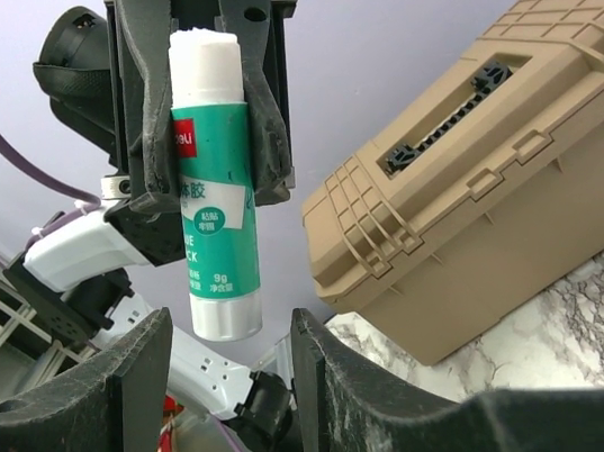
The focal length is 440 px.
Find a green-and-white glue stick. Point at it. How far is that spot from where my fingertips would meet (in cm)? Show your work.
Where the fingertips would meet: at (230, 317), depth ≈ 14.9 cm
Green-and-white glue stick: at (205, 56), depth ≈ 9.7 cm
Ahead = object depth - fingertip depth = 9.7 - 14.9 = -5.2 cm
Right of the fingertips ≈ -0.4 cm
Down from the fingertips ≈ -6.4 cm
Total distance = √(ahead² + right² + down²) = √((-5.2)² + (-0.4)² + (-6.4)²) = 8.3 cm
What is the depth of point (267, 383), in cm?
56.8
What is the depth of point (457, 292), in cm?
48.8
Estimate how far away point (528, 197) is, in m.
0.430
